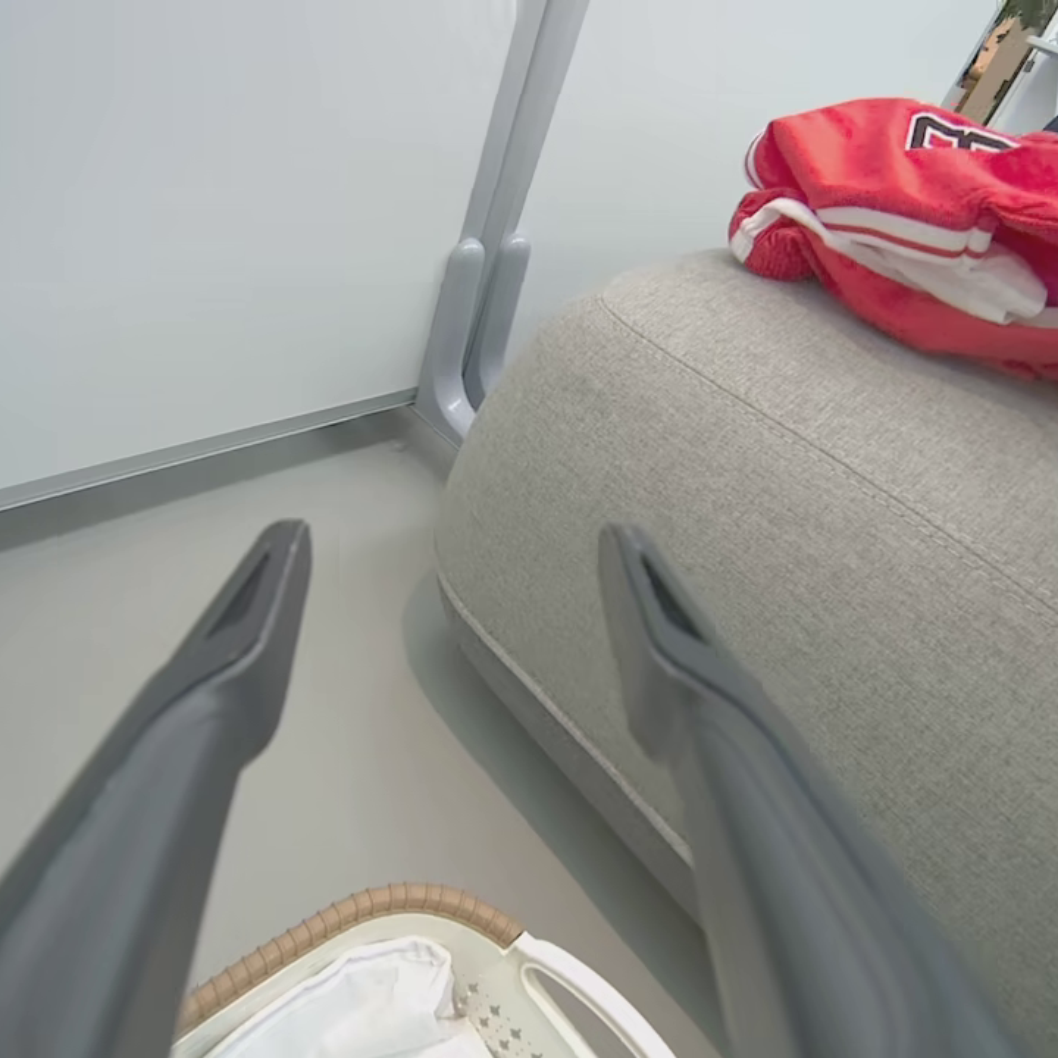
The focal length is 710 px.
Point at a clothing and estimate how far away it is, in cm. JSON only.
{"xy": [979, 234], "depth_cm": 30.3}
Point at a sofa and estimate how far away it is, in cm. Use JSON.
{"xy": [891, 619], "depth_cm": 29.6}
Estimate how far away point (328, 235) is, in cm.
56.8
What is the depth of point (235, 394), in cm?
61.1
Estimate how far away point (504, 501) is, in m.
0.432
